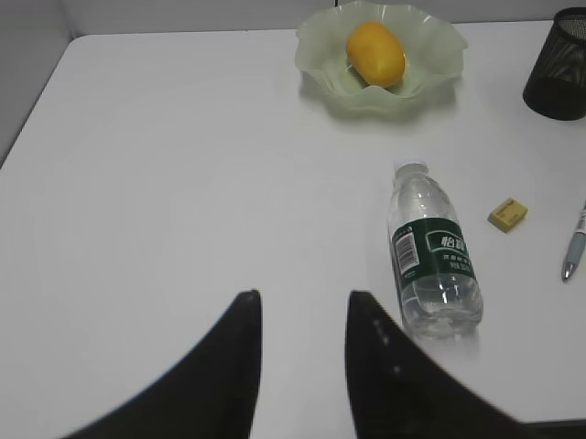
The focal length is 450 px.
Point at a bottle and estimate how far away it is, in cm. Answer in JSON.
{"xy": [440, 299], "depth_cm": 33.9}
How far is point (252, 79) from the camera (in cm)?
60.6
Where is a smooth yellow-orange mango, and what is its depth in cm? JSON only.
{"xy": [373, 49], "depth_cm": 55.6}
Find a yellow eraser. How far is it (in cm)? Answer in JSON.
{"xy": [505, 217], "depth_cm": 43.5}
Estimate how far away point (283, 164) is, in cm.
50.0
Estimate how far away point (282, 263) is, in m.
0.41
